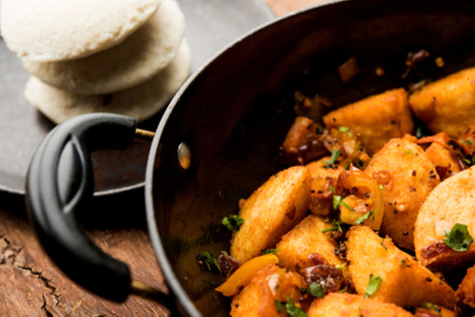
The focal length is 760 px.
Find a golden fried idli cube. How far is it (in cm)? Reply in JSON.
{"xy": [403, 186], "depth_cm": 31.2}
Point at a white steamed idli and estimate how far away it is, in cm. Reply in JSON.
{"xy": [114, 101], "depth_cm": 42.3}
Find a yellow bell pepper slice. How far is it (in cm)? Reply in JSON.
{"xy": [246, 274], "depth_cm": 29.7}
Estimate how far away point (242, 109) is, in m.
0.346
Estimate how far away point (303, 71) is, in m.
0.359
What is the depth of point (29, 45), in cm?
38.6
